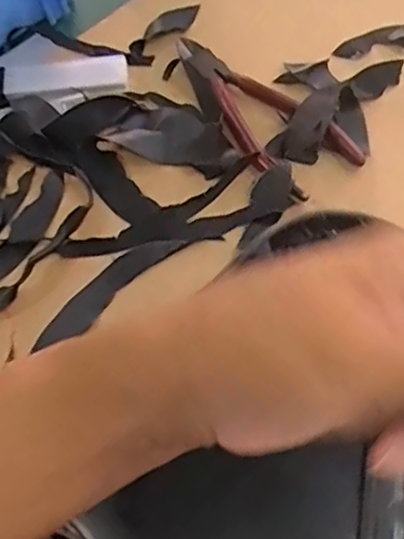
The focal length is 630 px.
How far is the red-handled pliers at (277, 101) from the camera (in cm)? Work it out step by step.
Edge pixels: (178, 58), (364, 164)
True size across the view ≈ 14.1 cm
Size in the image = √((364 - 178)² + (164 - 58)²) = 214 px
Depth = focal length · true size / size in the image = 630 · 14.1 / 214 = 41.5 cm
